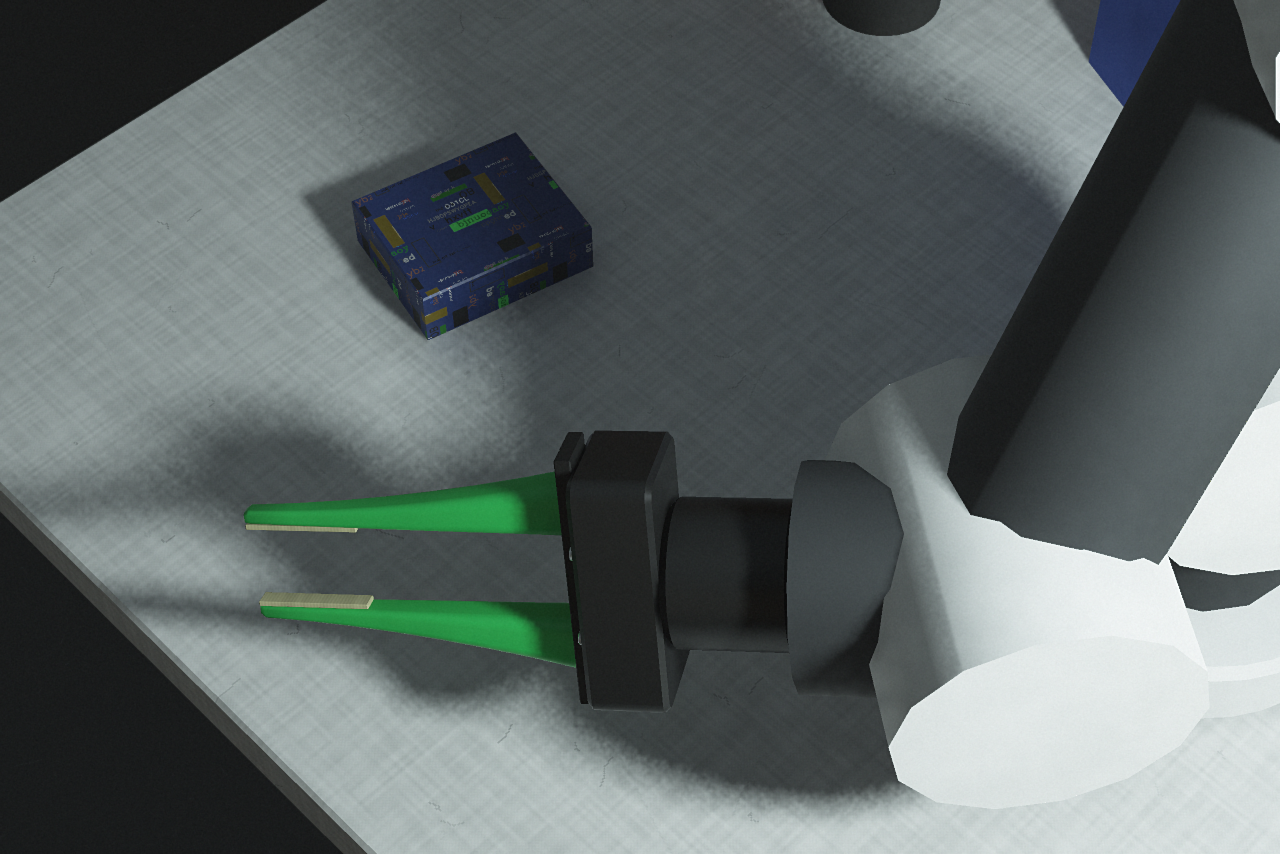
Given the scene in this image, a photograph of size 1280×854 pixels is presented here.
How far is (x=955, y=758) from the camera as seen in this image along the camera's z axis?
0.733 meters

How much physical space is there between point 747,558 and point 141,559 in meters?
0.296

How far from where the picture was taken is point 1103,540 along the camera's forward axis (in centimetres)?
70.5

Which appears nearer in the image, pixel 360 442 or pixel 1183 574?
pixel 1183 574

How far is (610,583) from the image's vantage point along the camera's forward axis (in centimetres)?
76.3

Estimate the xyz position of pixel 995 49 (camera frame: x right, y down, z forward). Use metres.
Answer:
(0.176, -0.186, 1.105)

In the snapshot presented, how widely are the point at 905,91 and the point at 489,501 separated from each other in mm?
406

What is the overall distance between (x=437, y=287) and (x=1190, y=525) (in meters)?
0.356

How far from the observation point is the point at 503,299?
1001mm

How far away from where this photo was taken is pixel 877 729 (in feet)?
2.850

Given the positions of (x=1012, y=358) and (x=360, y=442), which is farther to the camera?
(x=360, y=442)

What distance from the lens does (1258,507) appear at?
2.543 feet

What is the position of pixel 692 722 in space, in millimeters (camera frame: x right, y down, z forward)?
(20, 115, 872)

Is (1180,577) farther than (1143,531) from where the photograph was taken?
Yes

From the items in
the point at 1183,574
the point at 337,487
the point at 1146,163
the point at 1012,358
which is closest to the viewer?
the point at 1146,163

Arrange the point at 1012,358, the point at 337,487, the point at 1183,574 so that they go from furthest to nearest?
the point at 337,487, the point at 1183,574, the point at 1012,358

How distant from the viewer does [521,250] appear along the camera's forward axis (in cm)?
98.9

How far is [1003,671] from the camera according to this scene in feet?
2.275

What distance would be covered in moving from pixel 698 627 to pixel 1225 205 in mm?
230

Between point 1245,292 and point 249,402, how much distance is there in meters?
0.469

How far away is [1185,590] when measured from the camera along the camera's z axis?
85.2 centimetres

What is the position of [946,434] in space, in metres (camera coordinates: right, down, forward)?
(0.101, 0.002, 0.739)

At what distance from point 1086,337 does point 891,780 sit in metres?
0.240
